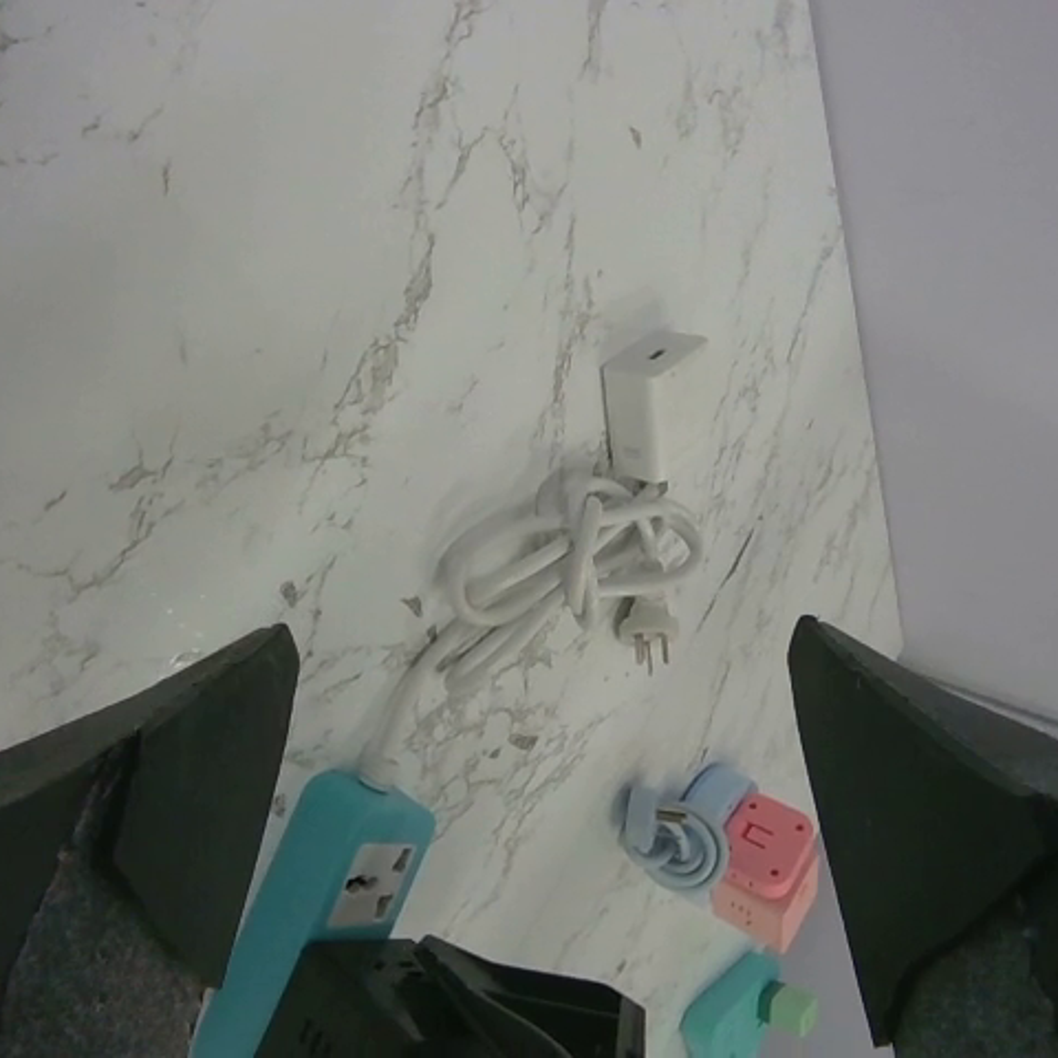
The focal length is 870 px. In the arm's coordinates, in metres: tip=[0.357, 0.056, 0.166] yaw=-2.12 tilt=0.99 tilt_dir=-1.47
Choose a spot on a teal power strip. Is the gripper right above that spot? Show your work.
Teal power strip: at (311, 898)
Where the gripper would land: (114, 479)
Offset right in the picture ≈ 0.034 m
Offset up in the picture ≈ -0.163 m
Picture right, in the arm's axes = (cos(yaw), sin(yaw)) = (cos(-2.12), sin(-2.12)) = (-0.522, -0.853)
Picture up, in the arm's axes = (-sin(yaw), cos(yaw)) = (0.853, -0.522)
Move = offset right · picture right + offset up · picture up = 0.034 · (-0.522, -0.853) + (-0.163) · (0.853, -0.522) = (-0.157, 0.056) m
New position = tip + move = (0.357, 0.056) + (-0.157, 0.056) = (0.200, 0.112) m
Length of the move = √((-0.157)² + 0.056²) = 0.167 m
Lined up (within 0.02 m)? 0.167 ≥ 0.02, so no
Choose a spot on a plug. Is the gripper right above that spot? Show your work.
Plug: at (646, 629)
Where the gripper would land: (114, 479)
Offset right in the picture ≈ 0.257 m
Offset up in the picture ≈ -0.143 m
Picture right, in the arm's axes = (cos(yaw), sin(yaw)) = (cos(-2.12), sin(-2.12)) = (-0.522, -0.853)
Picture up, in the arm's axes = (-sin(yaw), cos(yaw)) = (0.853, -0.522)
Move = offset right · picture right + offset up · picture up = 0.257 · (-0.522, -0.853) + (-0.143) · (0.853, -0.522) = (-0.256, -0.145) m
New position = tip + move = (0.357, 0.056) + (-0.256, -0.145) = (0.101, -0.089) m
Length of the move = √((-0.256)² + (-0.145)²) = 0.294 m
Lined up (within 0.02 m)? 0.294 ≥ 0.02, so no
